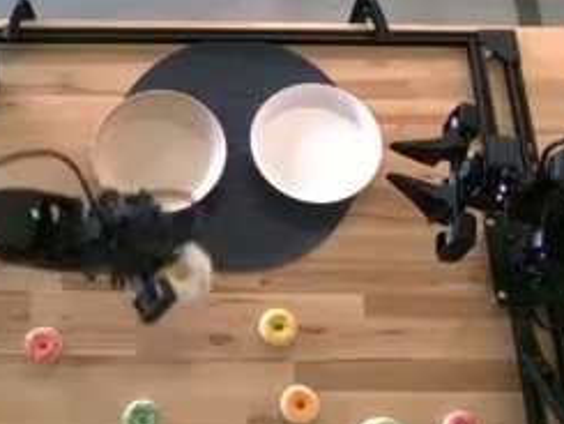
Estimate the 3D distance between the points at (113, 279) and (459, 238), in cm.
40.3
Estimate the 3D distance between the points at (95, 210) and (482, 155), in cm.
47.5
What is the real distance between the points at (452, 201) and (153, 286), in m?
0.35
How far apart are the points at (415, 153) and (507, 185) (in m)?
0.12
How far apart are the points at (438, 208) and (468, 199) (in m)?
0.04
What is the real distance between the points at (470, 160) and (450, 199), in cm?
7.3
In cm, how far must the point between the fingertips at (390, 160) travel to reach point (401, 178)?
2.9
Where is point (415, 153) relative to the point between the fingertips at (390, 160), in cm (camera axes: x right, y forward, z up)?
3.5, 1.6, 0.8
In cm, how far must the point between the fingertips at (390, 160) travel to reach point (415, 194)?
4.9
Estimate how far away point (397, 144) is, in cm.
86.6
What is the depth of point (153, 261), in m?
0.90
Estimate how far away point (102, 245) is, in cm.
76.0
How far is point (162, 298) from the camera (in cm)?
84.6
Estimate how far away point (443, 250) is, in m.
0.82
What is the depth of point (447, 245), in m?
0.82
